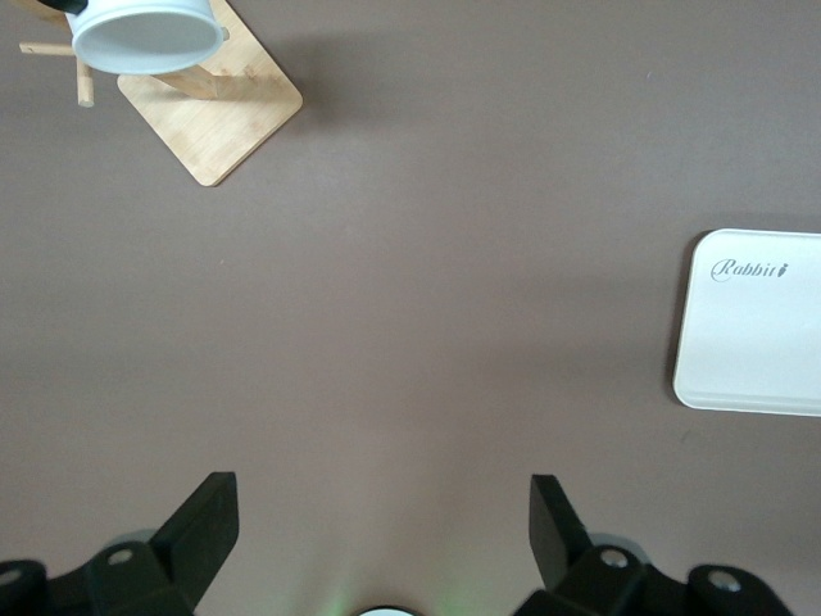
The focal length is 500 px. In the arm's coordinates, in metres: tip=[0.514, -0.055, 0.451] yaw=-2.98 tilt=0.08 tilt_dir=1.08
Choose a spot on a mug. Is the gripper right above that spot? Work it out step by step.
Mug: at (123, 37)
Spot straight below the gripper: (424, 307)
Gap right in the image ≈ -0.183 m
Gap up in the image ≈ 0.219 m
Image right, in the arm's axes = (cos(yaw), sin(yaw)) = (cos(-2.98), sin(-2.98)) = (-0.987, -0.161)
Image up, in the arm's axes = (-sin(yaw), cos(yaw)) = (0.161, -0.987)
Move = gap right · image right + gap up · image up = -0.183 · (-0.987, -0.161) + 0.219 · (0.161, -0.987) = (0.216, -0.187) m
New position = tip + move = (0.514, -0.055) + (0.216, -0.187) = (0.730, -0.242) m
Distance to move = √(0.216² + (-0.187)²) = 0.286 m
Lined up (within 0.02 m)? 0.286 ≥ 0.02, so no
